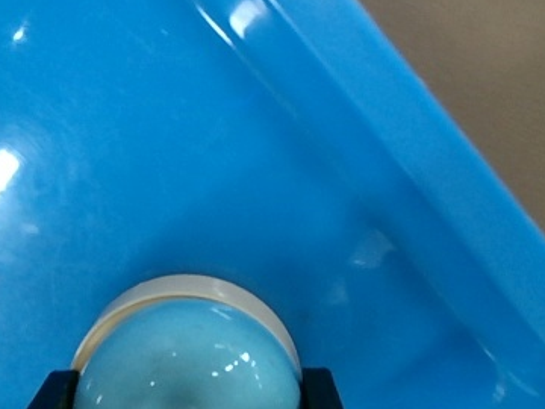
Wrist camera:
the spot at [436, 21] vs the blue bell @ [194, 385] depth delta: 2.0 cm.
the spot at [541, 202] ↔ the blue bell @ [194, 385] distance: 10.3 cm.
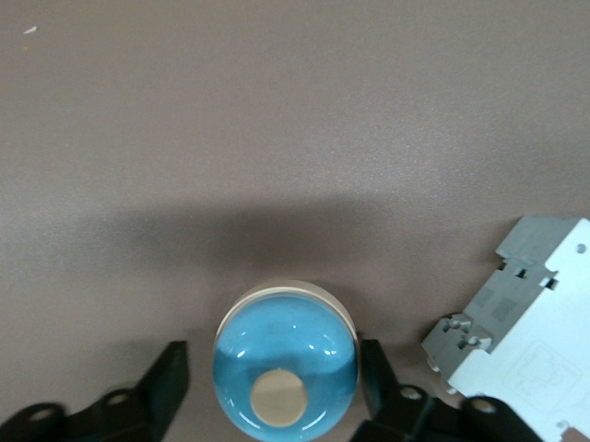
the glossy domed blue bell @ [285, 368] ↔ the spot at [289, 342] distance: 0.9 cm.
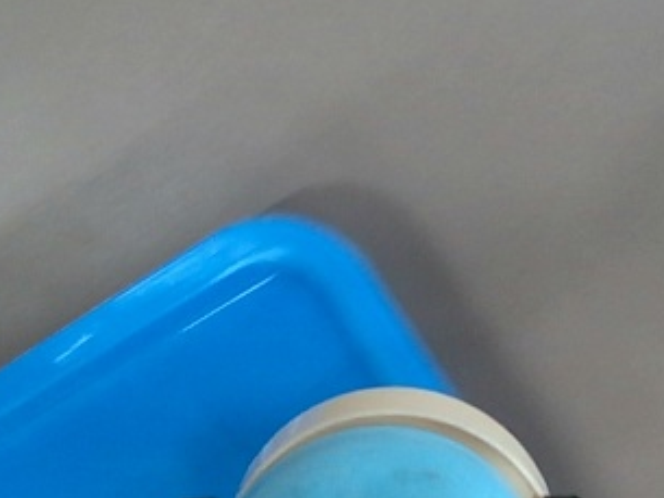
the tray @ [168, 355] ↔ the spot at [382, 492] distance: 20.1 cm.
